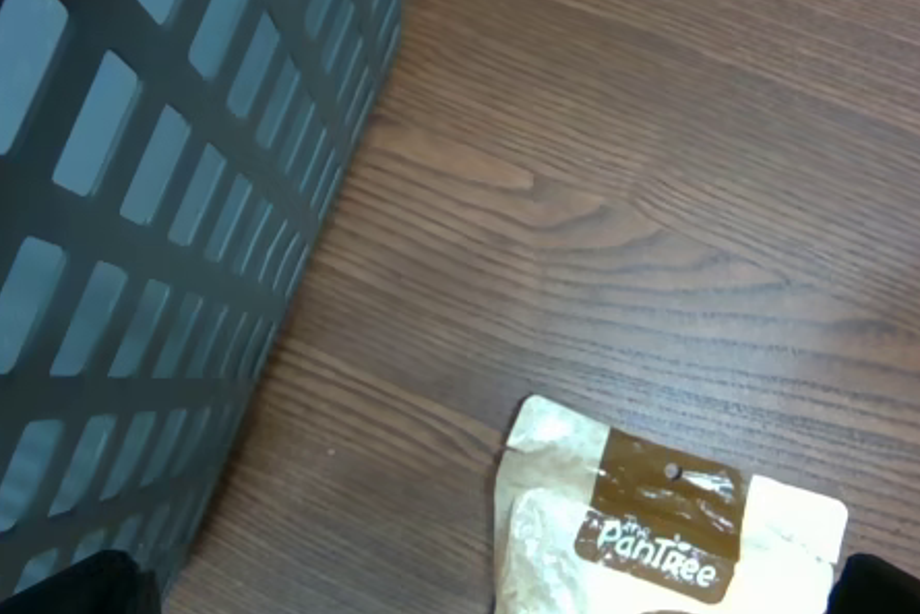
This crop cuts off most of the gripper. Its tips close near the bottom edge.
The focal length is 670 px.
Forward gap along the gripper's pointing direction between gripper tips and the dark grey slatted basket at column 83, row 137? Measure in m. Round it. Leave out the unit.
=> 0.06
What lateral correction lines the TCP up with the dark grey slatted basket at column 83, row 137? Measure in m. Round it.
=> 0.07 left
wrist cam says up or down from the gripper's centerline for the dark grey slatted basket at column 83, row 137?
=> up
